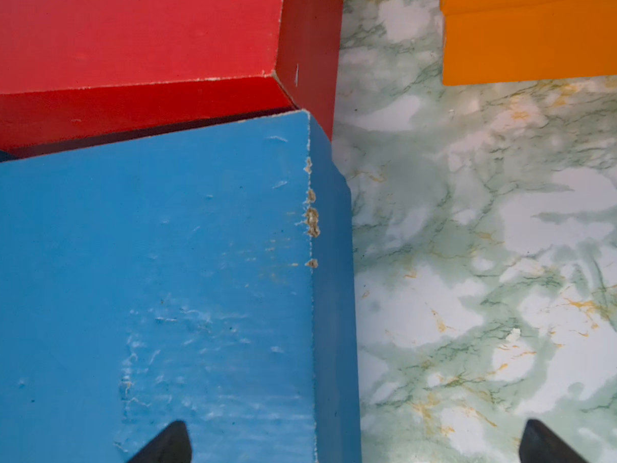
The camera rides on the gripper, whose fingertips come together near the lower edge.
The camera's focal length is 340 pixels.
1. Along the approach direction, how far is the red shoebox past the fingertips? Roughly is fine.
19 centimetres
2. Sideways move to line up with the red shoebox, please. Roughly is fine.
20 centimetres left
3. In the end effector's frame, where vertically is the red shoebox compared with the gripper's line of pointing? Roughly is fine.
10 centimetres up
